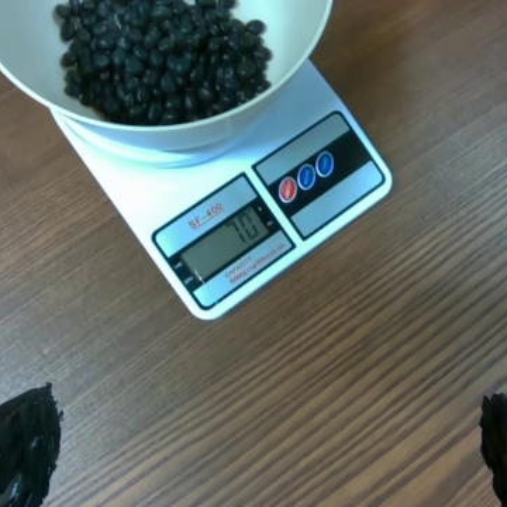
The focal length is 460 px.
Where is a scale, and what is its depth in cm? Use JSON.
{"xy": [231, 213], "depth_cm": 27.2}
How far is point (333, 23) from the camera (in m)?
0.322
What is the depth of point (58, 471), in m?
0.261
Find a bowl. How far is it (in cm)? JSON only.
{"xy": [13, 23], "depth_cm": 21.8}
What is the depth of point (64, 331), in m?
0.273
